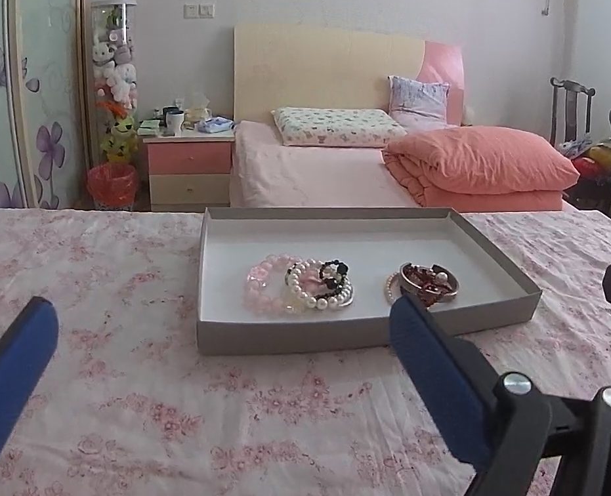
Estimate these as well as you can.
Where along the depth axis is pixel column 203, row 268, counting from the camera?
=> Around 385 millimeters.
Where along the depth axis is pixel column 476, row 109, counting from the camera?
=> Around 2556 millimeters.
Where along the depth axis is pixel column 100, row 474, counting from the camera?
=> Around 191 millimeters.
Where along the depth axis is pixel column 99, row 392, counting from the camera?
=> Around 245 millimeters.
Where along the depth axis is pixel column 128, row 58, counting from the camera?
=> Around 1770 millimeters.
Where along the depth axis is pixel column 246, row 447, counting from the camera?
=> Around 232 millimeters.
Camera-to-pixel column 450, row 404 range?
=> Around 85 millimeters.
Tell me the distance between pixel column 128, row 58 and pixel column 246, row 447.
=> Around 2080 millimeters.
